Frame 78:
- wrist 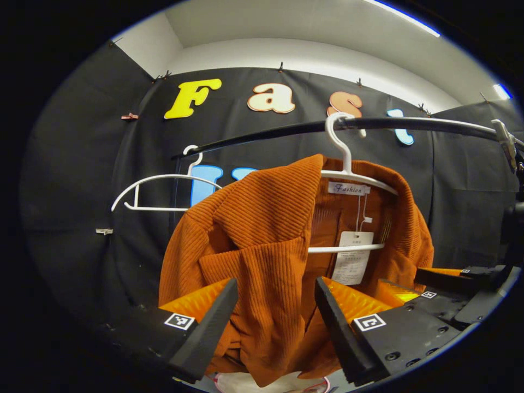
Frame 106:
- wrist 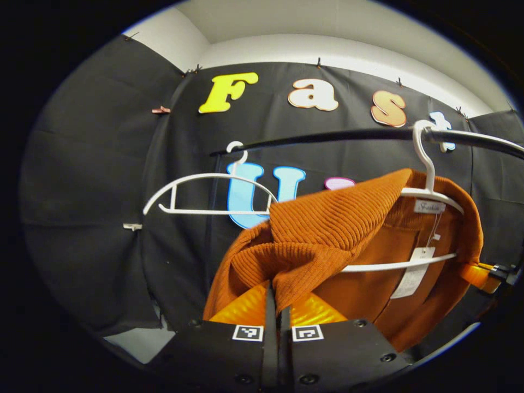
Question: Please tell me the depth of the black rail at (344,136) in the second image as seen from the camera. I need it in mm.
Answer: 200

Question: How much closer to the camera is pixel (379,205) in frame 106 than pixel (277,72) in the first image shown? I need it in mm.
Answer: 668

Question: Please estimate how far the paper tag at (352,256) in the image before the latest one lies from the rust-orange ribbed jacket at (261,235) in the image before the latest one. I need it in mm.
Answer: 128

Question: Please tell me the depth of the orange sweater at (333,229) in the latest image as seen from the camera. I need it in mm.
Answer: 117

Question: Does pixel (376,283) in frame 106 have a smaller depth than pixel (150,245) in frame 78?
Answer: yes

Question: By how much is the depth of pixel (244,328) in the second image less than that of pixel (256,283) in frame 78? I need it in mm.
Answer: 91

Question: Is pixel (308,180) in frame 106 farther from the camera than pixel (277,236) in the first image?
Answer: yes

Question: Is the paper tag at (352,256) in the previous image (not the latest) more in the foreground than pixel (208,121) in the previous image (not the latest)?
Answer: yes

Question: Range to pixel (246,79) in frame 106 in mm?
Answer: 752

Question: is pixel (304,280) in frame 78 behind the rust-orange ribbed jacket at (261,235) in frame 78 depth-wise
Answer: yes

